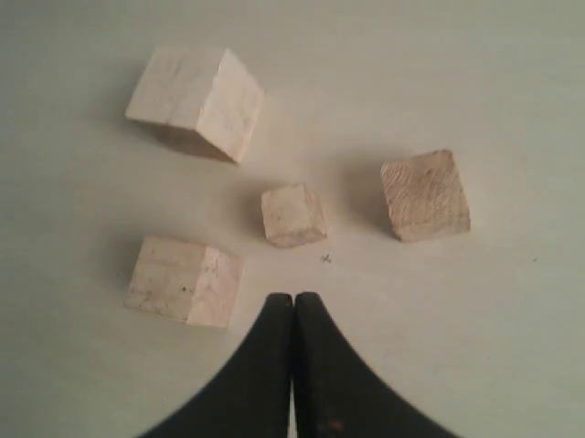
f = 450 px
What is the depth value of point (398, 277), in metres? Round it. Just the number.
0.34

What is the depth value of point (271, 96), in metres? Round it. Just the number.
0.44

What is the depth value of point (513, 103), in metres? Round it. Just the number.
0.36

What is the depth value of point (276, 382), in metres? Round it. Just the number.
0.08

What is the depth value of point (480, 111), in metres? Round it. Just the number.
0.36

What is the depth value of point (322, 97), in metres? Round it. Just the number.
0.42

